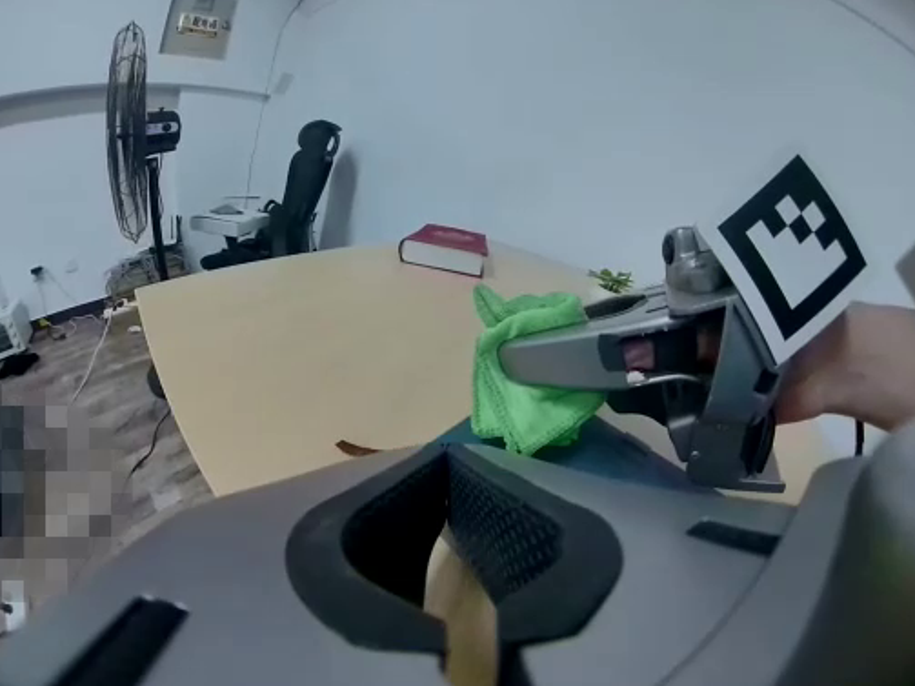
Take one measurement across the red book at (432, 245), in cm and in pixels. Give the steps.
True span ≈ 16.5 cm
Edge pixels: (404, 240), (486, 256)
Span in pixels = √((486 - 404)² + (256 - 240)²) = 84 px
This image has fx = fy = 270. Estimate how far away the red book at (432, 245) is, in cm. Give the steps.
Depth = focal length × true span / span in pixels = 270 × 16.5 / 84 = 53.0 cm
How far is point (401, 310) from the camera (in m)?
0.361
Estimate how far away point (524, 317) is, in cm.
17.1
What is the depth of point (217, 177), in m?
1.556
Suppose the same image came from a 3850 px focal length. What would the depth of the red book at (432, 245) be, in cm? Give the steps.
Depth = focal length × true span / span in pixels = 3850 × 16.5 / 84 = 756.2 cm
